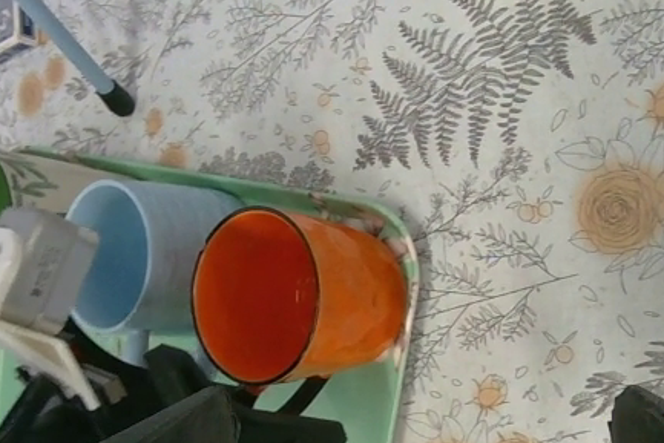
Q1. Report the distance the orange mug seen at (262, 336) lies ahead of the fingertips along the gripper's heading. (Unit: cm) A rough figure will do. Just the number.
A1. 15

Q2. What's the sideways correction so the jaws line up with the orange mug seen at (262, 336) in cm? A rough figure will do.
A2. left 9

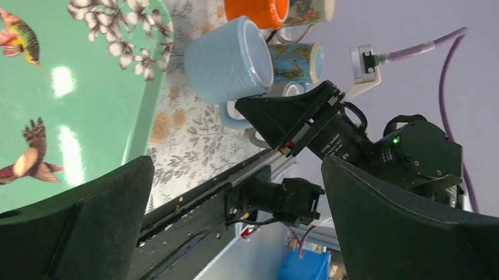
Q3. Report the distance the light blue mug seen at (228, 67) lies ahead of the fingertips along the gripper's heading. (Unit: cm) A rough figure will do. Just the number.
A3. 19

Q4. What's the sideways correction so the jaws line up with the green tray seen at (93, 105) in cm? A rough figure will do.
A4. left 15

